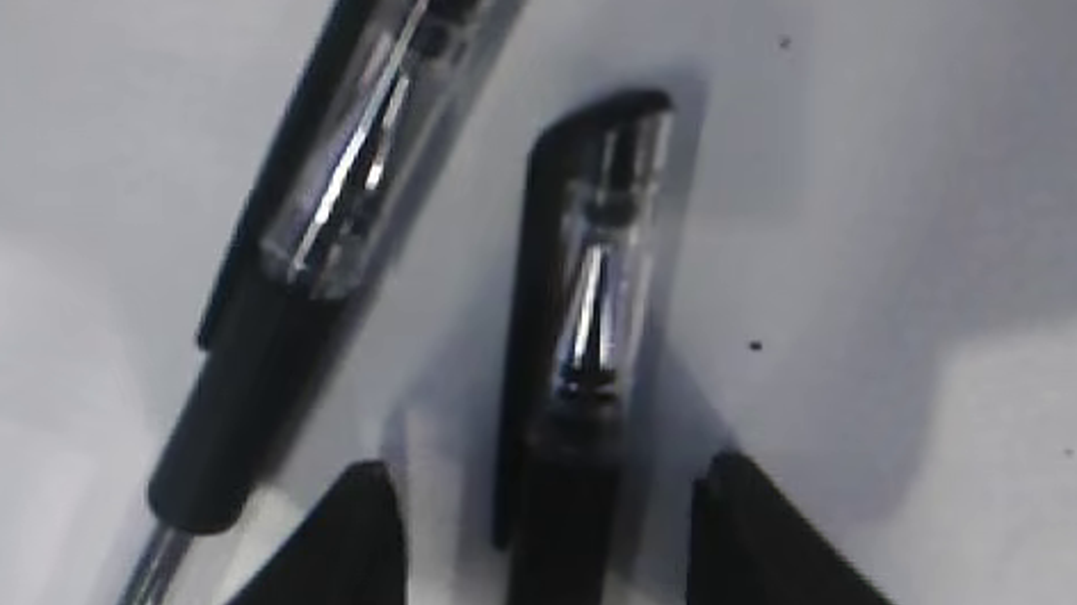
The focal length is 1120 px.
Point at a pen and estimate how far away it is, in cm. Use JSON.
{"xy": [582, 270], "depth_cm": 10.5}
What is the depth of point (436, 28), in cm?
10.0
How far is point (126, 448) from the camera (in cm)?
12.6
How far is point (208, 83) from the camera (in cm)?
11.2
